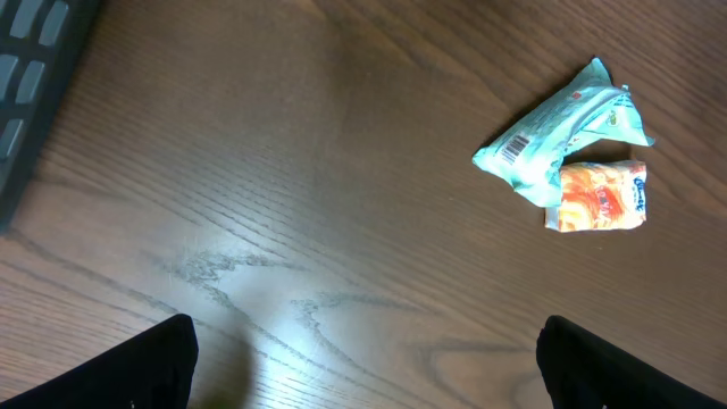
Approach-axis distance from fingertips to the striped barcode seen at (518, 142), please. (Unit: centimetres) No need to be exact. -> 20
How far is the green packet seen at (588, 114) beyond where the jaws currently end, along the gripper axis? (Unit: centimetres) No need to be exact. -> 19
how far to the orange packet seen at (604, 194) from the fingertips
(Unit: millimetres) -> 275
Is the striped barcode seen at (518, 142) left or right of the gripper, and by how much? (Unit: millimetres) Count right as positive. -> +115
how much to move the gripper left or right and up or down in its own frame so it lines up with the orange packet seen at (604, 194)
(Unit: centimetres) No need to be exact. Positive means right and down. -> [+19, +5]
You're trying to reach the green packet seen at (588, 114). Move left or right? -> right
